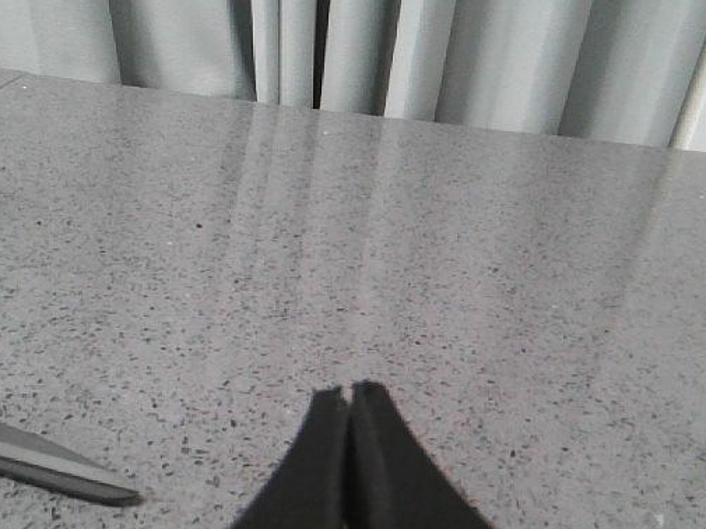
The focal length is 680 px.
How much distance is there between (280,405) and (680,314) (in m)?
0.21

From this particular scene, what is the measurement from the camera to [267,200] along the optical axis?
39.9 cm

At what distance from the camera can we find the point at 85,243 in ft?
1.07

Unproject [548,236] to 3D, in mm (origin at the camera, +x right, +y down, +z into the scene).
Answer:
(116, -17, 406)

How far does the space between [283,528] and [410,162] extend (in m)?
0.43

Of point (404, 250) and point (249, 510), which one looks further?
point (404, 250)

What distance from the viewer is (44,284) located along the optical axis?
0.29 meters

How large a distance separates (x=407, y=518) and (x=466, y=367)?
0.669ft

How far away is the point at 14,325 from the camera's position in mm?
262

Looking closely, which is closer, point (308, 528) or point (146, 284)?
point (308, 528)

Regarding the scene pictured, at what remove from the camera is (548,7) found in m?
0.56

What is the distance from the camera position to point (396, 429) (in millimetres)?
96

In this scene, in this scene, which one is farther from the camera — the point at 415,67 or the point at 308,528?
the point at 415,67

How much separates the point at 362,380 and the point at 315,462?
17.2 centimetres

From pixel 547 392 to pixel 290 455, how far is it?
0.20m

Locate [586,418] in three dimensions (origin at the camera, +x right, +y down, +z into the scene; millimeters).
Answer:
(87, 57, 256)

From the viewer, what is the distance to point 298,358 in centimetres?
26.6

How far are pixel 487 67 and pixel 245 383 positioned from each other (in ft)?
1.46

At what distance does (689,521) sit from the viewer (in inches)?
8.58

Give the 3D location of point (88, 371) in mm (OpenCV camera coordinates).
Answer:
(-93, 38, 243)

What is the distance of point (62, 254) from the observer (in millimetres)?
313

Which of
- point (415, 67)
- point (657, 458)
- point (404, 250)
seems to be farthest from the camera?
point (415, 67)

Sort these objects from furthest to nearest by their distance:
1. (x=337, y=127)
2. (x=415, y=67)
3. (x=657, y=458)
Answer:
(x=415, y=67) > (x=337, y=127) > (x=657, y=458)
